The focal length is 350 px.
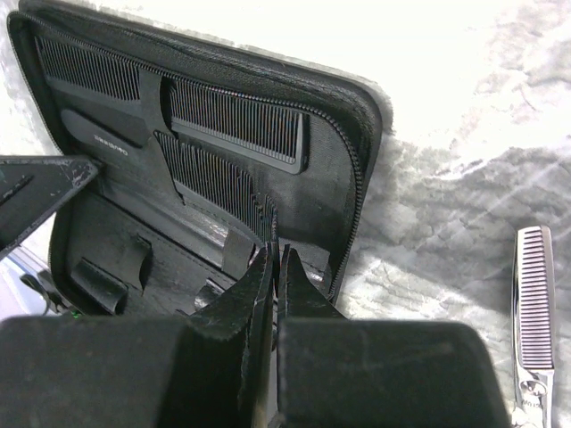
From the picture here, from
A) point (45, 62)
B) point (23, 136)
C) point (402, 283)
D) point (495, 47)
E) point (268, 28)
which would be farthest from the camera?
point (23, 136)

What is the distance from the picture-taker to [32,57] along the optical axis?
20.6cm

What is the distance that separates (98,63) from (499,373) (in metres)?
0.24

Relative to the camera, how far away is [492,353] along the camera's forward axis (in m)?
0.14

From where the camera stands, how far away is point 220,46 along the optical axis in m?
0.14

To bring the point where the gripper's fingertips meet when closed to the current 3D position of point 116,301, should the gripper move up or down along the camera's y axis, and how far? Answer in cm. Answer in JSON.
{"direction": "down", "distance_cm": 4.6}

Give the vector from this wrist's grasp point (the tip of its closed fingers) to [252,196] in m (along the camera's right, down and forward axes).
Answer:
(-0.014, -0.026, 0.019)

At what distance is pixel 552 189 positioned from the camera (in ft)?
0.34

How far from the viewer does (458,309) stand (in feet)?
0.47

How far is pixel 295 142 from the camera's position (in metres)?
0.14

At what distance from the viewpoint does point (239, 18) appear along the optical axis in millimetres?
135

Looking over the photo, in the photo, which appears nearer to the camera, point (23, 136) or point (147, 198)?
point (147, 198)

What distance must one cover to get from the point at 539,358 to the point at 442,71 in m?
0.11

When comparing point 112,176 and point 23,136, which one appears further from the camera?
point 23,136

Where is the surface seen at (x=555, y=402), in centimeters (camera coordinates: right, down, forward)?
(10.5, 7.6, 13.9)

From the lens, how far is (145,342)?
3.2cm

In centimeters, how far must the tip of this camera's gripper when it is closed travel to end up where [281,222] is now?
2.2

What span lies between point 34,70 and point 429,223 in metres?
0.24

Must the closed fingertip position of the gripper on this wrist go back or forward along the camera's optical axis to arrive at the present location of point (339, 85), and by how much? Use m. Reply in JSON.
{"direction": "back", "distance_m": 0.026}

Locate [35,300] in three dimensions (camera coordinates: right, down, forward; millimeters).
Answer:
(-427, 146, 576)

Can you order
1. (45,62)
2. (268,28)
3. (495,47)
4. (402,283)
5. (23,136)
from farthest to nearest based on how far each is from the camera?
(23,136), (45,62), (402,283), (268,28), (495,47)

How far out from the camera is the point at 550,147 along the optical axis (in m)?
0.10

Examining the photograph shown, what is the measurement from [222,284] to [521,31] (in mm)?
180

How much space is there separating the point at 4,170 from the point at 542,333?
0.926 ft

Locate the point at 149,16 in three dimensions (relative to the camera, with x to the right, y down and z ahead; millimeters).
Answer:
(-65, -90, 159)

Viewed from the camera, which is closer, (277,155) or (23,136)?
(277,155)

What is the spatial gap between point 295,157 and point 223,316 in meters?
0.08
